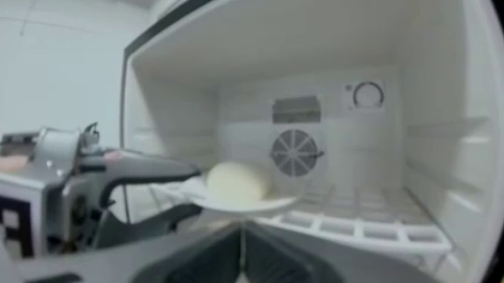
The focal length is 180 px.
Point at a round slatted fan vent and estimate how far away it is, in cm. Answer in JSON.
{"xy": [294, 152], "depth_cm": 29.6}
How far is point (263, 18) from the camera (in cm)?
14.7
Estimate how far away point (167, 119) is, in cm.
28.2
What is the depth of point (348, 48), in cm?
18.7
